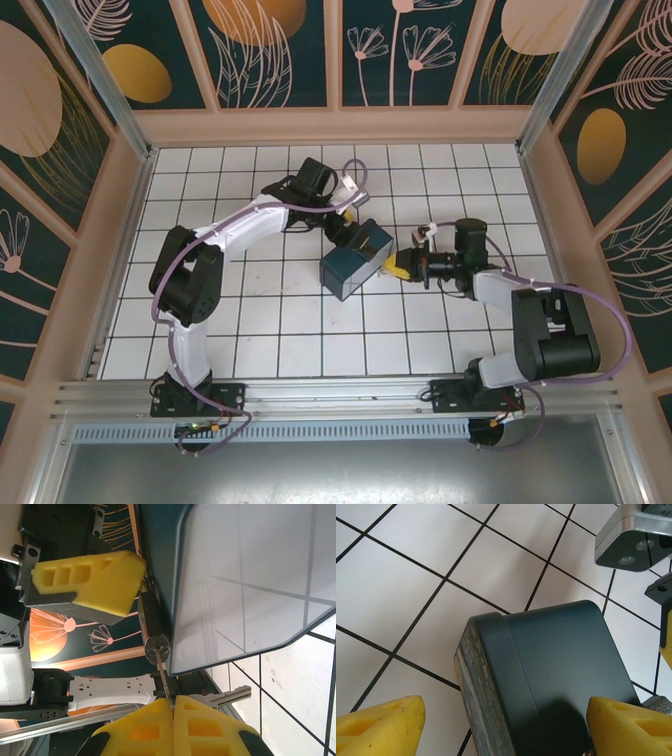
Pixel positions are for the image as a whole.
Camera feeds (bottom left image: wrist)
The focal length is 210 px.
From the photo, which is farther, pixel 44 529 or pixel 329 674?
pixel 329 674

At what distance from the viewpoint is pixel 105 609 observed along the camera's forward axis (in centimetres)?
11.4

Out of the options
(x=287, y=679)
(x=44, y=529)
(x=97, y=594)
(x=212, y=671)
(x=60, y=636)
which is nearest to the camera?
(x=97, y=594)

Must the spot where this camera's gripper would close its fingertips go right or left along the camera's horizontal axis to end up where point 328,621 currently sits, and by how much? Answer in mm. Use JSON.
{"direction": "right", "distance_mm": 120}

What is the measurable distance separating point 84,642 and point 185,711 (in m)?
0.799

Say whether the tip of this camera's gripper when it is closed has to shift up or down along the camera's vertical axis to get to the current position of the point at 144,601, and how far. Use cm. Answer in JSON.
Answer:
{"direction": "up", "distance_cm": 5.0}

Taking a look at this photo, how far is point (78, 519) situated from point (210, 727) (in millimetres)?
175

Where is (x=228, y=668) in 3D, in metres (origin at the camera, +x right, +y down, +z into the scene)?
(0.111, 0.065, 0.375)

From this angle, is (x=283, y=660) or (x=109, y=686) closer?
(x=283, y=660)

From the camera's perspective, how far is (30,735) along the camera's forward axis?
0.845 metres

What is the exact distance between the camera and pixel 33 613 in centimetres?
73.9

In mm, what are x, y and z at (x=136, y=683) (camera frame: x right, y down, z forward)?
(-81, 132, 529)

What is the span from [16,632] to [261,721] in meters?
0.343

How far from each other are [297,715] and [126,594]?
21.4cm

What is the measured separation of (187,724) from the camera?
0.068 metres

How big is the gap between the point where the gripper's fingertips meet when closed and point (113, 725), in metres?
0.033

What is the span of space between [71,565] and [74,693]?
413 millimetres

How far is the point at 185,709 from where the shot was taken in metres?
0.078

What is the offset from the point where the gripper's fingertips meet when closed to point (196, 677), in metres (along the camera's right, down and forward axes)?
(0.073, 0.085, 0.455)

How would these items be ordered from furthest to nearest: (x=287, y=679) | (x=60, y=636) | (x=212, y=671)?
(x=60, y=636)
(x=212, y=671)
(x=287, y=679)

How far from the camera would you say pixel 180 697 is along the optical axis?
0.288ft

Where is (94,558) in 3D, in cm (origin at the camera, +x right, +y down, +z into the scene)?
(-3.8, -3.8, 10.6)

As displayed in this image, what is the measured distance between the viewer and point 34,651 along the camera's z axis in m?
0.786

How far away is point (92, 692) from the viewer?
1.553 ft

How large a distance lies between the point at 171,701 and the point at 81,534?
15.2cm

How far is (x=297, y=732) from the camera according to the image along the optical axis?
0.219m

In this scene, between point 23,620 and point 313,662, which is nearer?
point 313,662
